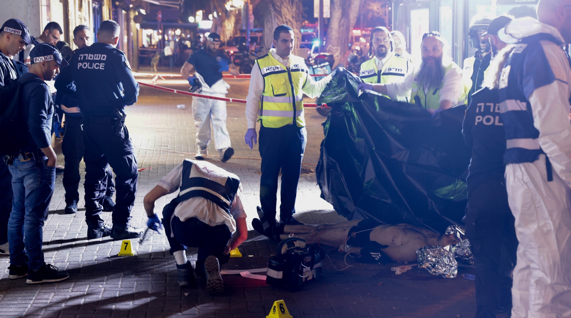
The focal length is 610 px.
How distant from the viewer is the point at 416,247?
17.5ft

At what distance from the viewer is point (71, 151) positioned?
689 centimetres

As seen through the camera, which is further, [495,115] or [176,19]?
[176,19]

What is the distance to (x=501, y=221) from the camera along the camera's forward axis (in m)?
3.75

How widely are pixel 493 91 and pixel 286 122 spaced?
9.31 ft

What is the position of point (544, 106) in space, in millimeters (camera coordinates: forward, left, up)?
(3159, -1353, 276)

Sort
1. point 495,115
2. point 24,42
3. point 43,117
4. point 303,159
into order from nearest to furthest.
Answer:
point 495,115, point 43,117, point 24,42, point 303,159

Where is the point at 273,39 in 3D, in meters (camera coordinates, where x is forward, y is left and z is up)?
(6.30, 0.12, 1.24)

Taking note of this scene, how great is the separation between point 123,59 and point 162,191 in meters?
1.92

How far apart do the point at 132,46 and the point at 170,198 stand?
1360 inches

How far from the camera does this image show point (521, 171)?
10.9ft

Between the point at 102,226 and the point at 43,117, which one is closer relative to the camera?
the point at 43,117

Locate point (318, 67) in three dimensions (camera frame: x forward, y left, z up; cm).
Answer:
(1926, -106, 289)

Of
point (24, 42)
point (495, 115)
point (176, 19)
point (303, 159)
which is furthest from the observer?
point (176, 19)

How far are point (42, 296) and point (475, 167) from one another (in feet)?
10.8

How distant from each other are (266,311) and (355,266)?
126 cm

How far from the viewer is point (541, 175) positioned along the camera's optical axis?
10.8 feet

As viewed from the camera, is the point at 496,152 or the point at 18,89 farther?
the point at 18,89

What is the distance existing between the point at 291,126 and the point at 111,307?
2656mm

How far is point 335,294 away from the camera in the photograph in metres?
4.75

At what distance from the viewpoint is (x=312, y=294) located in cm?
475

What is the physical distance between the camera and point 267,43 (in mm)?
30641

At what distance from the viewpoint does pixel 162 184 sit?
4738 millimetres
